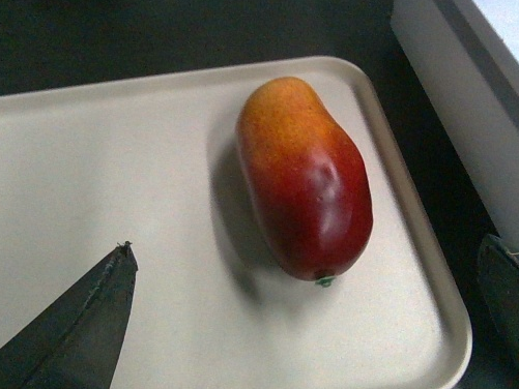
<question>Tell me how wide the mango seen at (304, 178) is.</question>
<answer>Around 0.057 m across.</answer>
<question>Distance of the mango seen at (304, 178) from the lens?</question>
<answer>I'd estimate 0.186 m.</answer>
